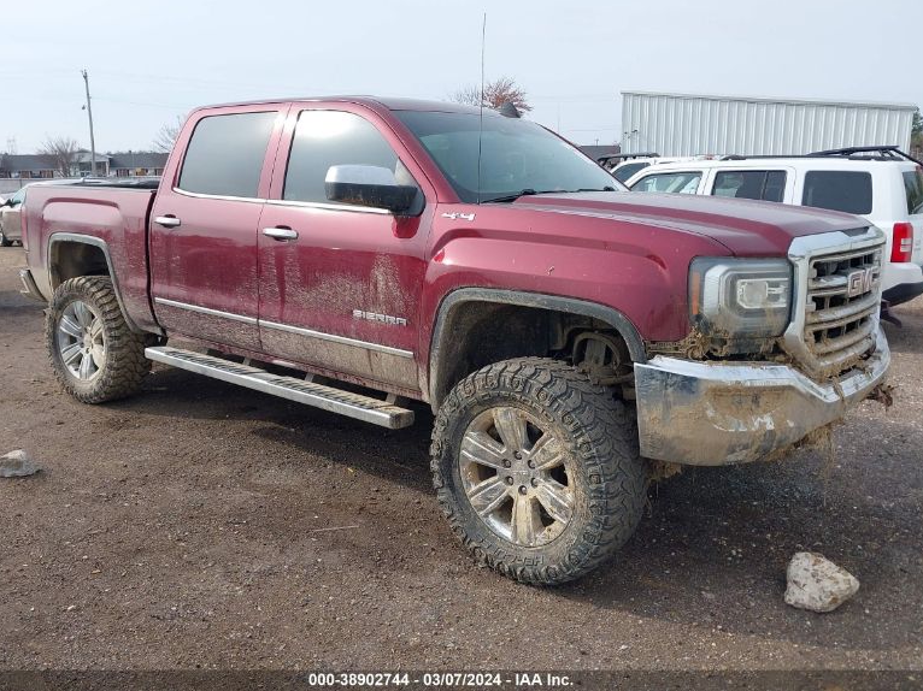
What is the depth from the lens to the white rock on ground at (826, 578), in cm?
309.2
